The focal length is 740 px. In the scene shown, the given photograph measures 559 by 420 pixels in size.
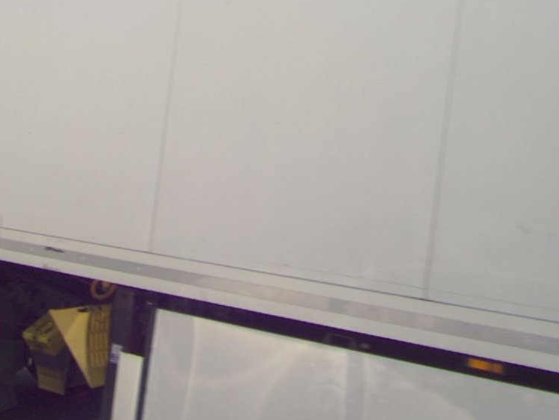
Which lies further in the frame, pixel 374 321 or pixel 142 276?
pixel 142 276

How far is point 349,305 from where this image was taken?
2.81 meters

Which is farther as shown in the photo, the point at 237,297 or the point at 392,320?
the point at 237,297

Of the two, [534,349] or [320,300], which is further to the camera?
[320,300]

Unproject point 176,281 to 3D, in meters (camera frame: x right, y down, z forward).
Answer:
(-0.44, 0.29, 3.13)

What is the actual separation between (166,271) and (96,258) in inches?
15.5

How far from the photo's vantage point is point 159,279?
3.17 metres

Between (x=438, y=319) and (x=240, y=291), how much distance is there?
77 cm

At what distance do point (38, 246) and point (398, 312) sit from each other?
1.77 metres

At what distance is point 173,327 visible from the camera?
3.70 metres

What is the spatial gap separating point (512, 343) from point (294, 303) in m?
0.79

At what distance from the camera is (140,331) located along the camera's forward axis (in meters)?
3.92

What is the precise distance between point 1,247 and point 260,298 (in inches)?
56.2

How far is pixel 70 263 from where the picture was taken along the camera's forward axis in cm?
337

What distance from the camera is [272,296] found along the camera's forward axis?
9.63ft

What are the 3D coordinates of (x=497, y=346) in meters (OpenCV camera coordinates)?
(0.72, 0.44, 2.59)

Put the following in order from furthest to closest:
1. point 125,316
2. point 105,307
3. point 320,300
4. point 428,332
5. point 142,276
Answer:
point 125,316 → point 105,307 → point 142,276 → point 320,300 → point 428,332

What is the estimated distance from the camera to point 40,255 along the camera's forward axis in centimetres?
344

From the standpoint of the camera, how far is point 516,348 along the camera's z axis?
99.7 inches

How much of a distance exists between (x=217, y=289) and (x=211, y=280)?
0.05 meters

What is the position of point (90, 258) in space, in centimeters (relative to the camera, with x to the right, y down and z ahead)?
(-87, 22, 332)

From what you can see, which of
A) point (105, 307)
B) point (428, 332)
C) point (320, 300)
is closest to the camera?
point (428, 332)

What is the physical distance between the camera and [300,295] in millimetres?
2904
